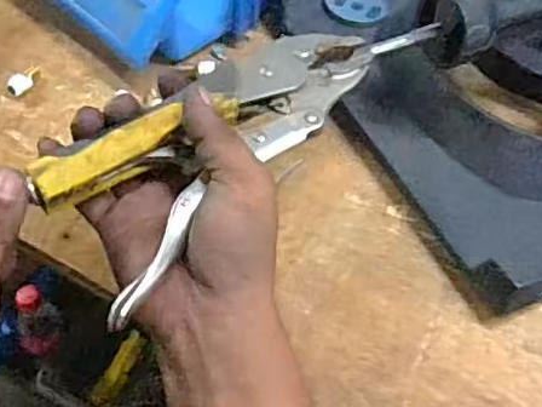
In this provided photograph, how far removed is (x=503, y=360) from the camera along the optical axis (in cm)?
39.1

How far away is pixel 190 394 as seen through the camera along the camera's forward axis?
0.31 meters

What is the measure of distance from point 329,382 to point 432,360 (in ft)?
0.20

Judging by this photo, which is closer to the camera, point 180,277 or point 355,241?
point 180,277

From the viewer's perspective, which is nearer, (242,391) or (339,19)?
(242,391)

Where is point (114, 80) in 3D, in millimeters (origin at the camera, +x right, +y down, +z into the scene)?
(-114, -90, 502)

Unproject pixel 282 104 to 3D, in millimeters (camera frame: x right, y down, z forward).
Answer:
(6, -52, 368)

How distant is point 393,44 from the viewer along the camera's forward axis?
0.40 m

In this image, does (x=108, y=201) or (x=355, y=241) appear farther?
(x=355, y=241)

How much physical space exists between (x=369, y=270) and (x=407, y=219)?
4.5 cm

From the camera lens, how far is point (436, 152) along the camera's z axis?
1.487 feet

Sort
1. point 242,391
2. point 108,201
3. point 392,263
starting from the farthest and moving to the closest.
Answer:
point 392,263, point 108,201, point 242,391

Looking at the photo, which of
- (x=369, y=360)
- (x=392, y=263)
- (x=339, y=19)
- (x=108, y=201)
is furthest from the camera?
(x=339, y=19)

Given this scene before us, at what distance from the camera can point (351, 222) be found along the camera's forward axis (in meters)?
0.44

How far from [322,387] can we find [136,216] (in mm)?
134

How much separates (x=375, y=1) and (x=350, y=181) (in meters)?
0.17

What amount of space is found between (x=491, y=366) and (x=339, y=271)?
99 millimetres

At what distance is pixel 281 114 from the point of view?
0.37m

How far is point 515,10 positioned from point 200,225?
0.25 metres

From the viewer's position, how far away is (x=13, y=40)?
0.51 meters

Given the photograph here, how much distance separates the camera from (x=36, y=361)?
0.89 m

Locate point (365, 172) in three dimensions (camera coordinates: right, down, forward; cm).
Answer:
(6.3, -2.0, 46.3)

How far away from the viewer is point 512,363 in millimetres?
391
